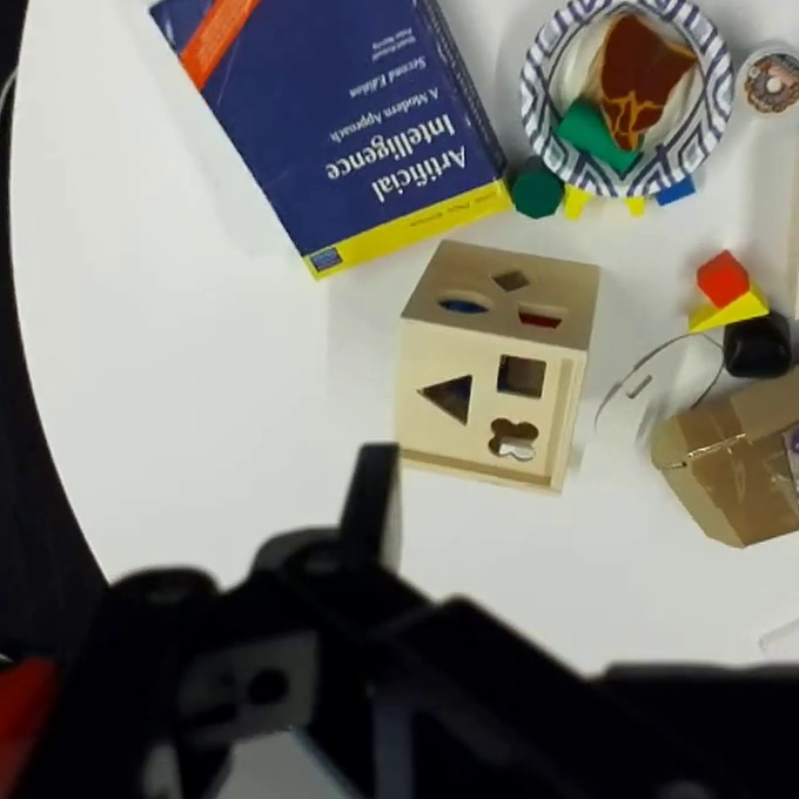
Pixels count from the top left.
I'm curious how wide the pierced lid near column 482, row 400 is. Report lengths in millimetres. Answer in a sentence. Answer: In reality, the pierced lid near column 482, row 400 is 143 mm wide.
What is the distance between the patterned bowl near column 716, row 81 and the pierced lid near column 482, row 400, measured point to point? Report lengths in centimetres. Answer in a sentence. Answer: distance from the patterned bowl near column 716, row 81 to the pierced lid near column 482, row 400 is roughly 28.3 cm
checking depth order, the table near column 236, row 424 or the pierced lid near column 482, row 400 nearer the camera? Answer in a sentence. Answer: Looking at the table near column 236, row 424 and the pierced lid near column 482, row 400, the camera sits closer to the pierced lid.
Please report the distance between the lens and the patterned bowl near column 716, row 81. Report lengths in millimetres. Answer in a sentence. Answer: Looking through the camera, the patterned bowl near column 716, row 81 is about 598 mm away.
